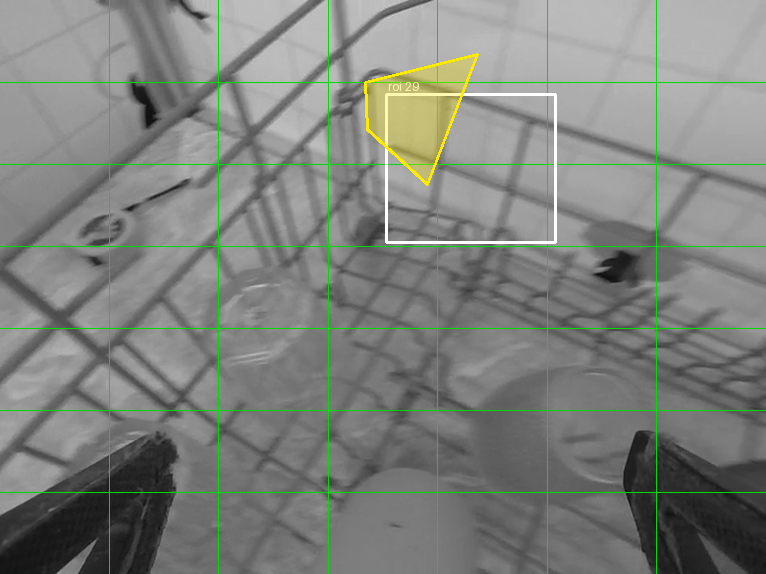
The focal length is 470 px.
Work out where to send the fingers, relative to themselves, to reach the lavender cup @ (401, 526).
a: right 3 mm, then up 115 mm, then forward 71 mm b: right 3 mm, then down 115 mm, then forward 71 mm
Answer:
b
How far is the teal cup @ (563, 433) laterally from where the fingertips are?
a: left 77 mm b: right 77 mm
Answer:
b
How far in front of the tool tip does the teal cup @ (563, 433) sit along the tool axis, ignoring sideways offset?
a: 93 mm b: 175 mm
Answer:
a
